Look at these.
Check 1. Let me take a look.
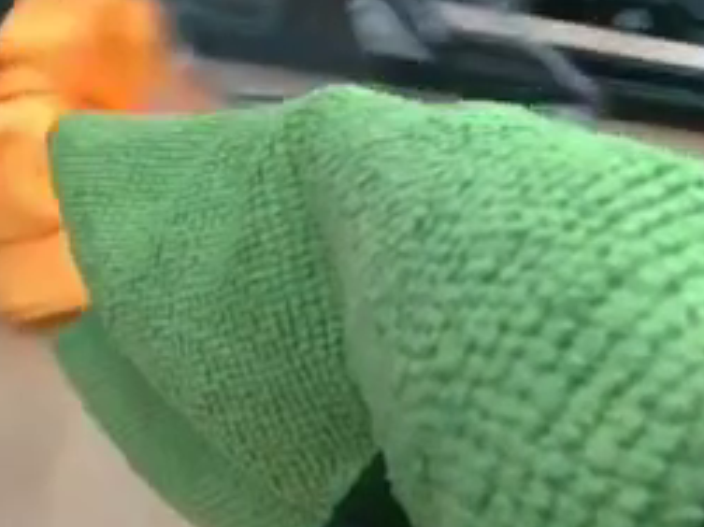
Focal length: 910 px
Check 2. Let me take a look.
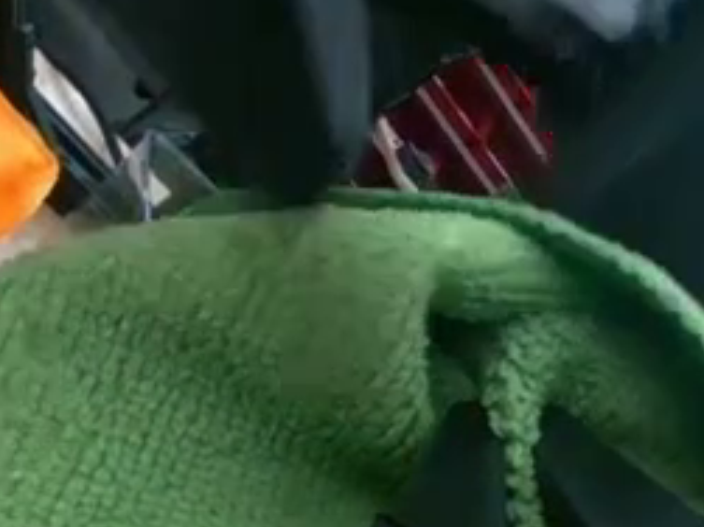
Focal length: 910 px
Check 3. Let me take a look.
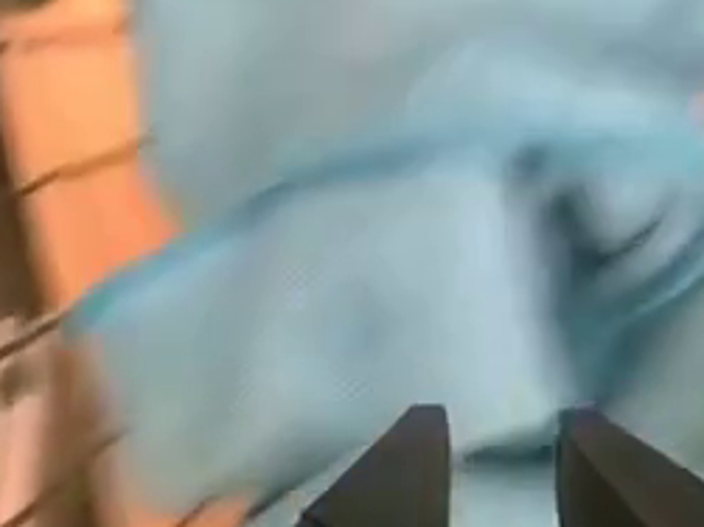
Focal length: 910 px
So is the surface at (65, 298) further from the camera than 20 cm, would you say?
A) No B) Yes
B)
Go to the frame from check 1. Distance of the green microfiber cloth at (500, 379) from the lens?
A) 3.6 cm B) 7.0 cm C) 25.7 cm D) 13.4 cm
B)
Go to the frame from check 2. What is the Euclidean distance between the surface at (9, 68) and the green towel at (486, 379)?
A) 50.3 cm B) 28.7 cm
A)
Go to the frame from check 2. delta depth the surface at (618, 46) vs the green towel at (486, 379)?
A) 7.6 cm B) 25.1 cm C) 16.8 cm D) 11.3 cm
A)
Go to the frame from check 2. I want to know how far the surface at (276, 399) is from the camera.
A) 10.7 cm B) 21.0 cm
A)
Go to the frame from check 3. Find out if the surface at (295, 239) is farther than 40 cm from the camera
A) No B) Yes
A)
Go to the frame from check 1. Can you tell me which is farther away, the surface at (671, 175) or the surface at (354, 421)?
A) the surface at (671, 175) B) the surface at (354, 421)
B)
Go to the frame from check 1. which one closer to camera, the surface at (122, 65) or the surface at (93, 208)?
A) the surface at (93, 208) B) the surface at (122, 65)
A)
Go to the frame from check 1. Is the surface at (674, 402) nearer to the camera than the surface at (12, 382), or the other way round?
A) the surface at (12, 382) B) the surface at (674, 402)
B)
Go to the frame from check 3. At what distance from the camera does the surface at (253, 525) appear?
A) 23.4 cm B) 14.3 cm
A)
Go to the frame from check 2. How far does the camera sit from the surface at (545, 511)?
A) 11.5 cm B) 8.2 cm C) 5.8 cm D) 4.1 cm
B)
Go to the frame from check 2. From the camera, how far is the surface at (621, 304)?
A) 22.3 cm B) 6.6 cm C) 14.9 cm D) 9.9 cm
D)
